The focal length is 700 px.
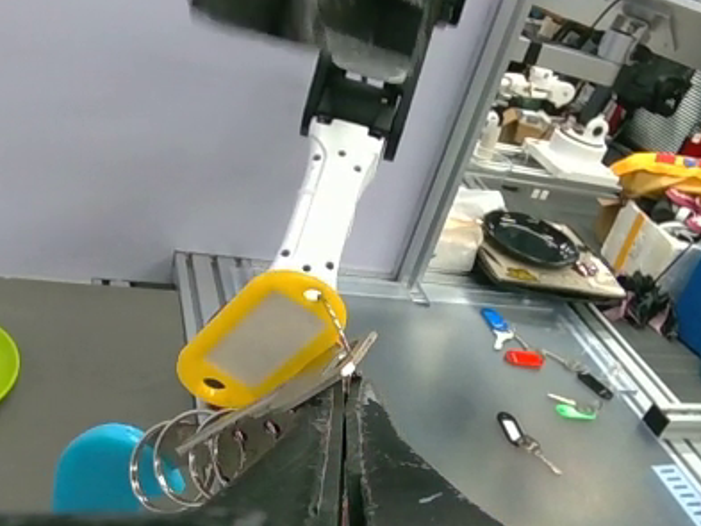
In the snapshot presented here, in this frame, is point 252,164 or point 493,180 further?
point 493,180

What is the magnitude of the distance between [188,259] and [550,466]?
461mm

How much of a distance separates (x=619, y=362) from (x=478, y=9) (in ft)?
1.538

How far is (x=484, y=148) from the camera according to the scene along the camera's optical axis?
4.446 feet

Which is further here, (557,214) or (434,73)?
(557,214)

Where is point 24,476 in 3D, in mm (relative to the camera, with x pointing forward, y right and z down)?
(500, -242, 158)

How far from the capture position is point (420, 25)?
0.236 metres

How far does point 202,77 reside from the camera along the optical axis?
2.328ft

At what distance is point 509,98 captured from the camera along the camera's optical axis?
4.639 ft

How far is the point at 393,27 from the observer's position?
234mm

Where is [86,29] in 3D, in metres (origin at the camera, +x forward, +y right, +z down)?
(0.649, -0.244, -0.215)

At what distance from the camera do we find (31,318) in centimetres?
65.3

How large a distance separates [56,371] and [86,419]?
0.210ft

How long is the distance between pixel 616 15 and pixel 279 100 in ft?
1.615

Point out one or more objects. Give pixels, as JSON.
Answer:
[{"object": "keyring", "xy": [181, 452]}]

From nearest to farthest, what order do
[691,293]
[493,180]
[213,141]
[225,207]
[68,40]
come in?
[68,40] → [213,141] → [225,207] → [493,180] → [691,293]

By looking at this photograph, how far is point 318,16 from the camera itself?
0.593 ft

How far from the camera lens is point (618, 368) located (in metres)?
0.881
